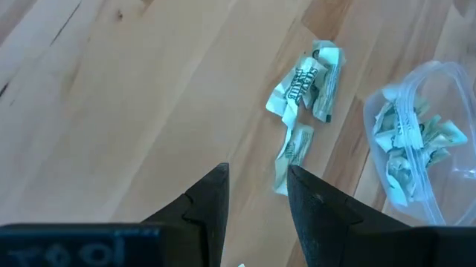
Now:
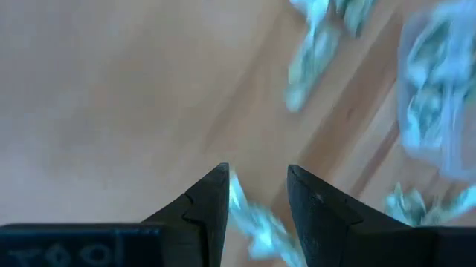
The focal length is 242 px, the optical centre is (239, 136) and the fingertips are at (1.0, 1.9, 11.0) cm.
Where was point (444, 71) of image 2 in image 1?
[404, 140]
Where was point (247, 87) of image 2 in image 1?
[243, 181]
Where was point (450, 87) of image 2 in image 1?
[411, 150]
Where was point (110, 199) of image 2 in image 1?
out of view
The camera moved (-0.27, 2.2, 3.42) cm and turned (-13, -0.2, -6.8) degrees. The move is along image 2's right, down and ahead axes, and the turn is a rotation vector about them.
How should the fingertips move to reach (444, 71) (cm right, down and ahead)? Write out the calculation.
In image 1: (404, 140)
Lens distortion: small
With the camera's turn undone = (404, 140) rotated by (13, 0.2, 6.8) degrees = (409, 105)
Disparity in x = 409 - 444 = -35 px
Pixels from centre = 409 - 239 = 170 px
Depth = (focal length * move right - pixels from centre * move ahead) / disparity = (242 * (-0.27) - 170 * 3.42) / (-35) = (-65.34 - 581.4) / (-35) = -646.74 / (-35) = 18.5 cm
Right of the camera: about 15.9 cm
Down from the camera: about -5.0 cm
Offset = (right, down, depth) - fingertips = (15.9, -5.0, 18.5) - (1.0, 1.9, 11.0) = (14.9, -6.9, 7.5) cm
If I closed now, would that point be between the fingertips? no
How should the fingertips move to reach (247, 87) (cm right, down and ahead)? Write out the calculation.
In image 1: (243, 181)
Lens distortion: small
With the camera's turn undone = (243, 181) rotated by (13, 0.2, 6.8) degrees = (242, 126)
Disparity in y = 126 - 87 = 39 px
Pixels from centre = 126 - 136 = -10 px
Depth = (focal length * move down - pixels from centre * move ahead) / disparity = (242 * 2.2 - (-10) * 3.42) / 39 = (532.4 - (-34.2)) / 39 = 566.6 / 39 = 14.5 cm
Right of the camera = (x - centre x) * depth / focal length = (247 - 239) * 14.5 / 242 = 0.5 cm
Down from the camera = (y - centre y) * depth / focal length = (87 - 136) * 14.5 / 242 = -2.9 cm
Offset = (right, down, depth) - fingertips = (0.5, -2.9, 14.5) - (1.0, 1.9, 11.0) = (-0.5, -4.8, 3.5) cm
If I closed now, would that point be between the fingertips? no
